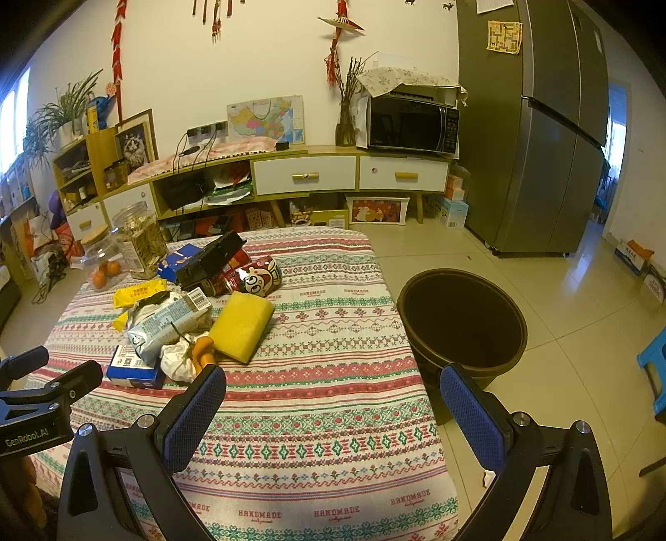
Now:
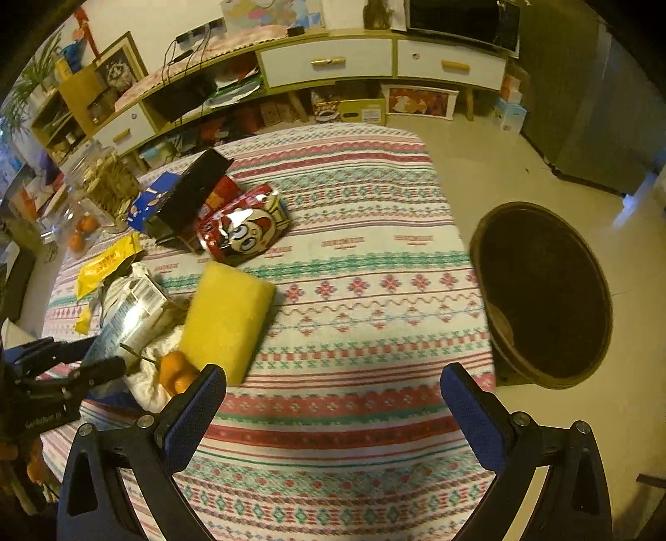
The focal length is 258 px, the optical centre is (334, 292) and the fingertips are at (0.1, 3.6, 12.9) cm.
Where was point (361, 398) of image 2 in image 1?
[324, 368]
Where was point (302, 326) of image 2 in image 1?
[287, 334]
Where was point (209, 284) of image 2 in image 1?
[234, 302]
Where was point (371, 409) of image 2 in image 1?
[332, 374]
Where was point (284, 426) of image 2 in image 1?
[275, 387]
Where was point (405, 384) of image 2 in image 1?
[352, 361]
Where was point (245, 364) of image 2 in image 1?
[251, 353]
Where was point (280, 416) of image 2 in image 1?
[272, 382]
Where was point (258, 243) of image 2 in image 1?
[261, 290]
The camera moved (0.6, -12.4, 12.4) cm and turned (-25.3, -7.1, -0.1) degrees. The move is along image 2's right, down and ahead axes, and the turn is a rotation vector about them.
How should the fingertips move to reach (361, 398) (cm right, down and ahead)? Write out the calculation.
Match in image 1: (324, 368)
Lens distortion: small
With the camera's turn undone = (324, 368) rotated by (25.3, 7.1, 0.1) degrees = (356, 252)
Disparity in y = 252 − 398 = -146 px
Pixels from centre = 252 − 292 = -40 px
Depth = (focal length × move down − pixels from centre × move ahead) ÷ disparity = (258 × (-12.4) − (-40) × 12.4) ÷ (-146) = (-3199.2 − (-496)) ÷ (-146) = -2703.2 ÷ (-146) = 18.5 cm
Right of the camera ≈ 2.0 cm
Down from the camera ≈ 8.1 cm
From the fingertips = (right, down, depth) − fingertips = (2.0, 8.1, 18.5) − (0.1, 3.6, 12.9) = (1.9, 4.5, 5.6) cm
Is that point where the fingertips would close? no
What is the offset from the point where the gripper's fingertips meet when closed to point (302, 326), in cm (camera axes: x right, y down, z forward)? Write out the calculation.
Match in image 1: (287, 334)
Lens distortion: small
With the camera's turn undone = (287, 334) rotated by (25.3, 7.1, 0.1) degrees = (319, 218)
Disparity in y = 218 − 326 = -108 px
Pixels from centre = 218 − 292 = -74 px
Depth = (focal length × move down − pixels from centre × move ahead) ÷ disparity = (258 × (-12.4) − (-74) × 12.4) ÷ (-108) = (-3199.2 − (-917.6)) ÷ (-108) = -2281.6 ÷ (-108) = 21.1 cm
Right of the camera = (x − centre x) × depth ÷ focal length = (302 − 334) × 21.1 ÷ 258 = -2.6 cm
Down from the camera = (y − centre y) × depth ÷ focal length = (326 − 292) × 21.1 ÷ 258 = 2.8 cm
From the fingertips = (right, down, depth) − fingertips = (-2.6, 2.8, 21.1) − (0.1, 3.6, 12.9) = (-2.7, -0.8, 8.2) cm
Is that point where the fingertips would close? no
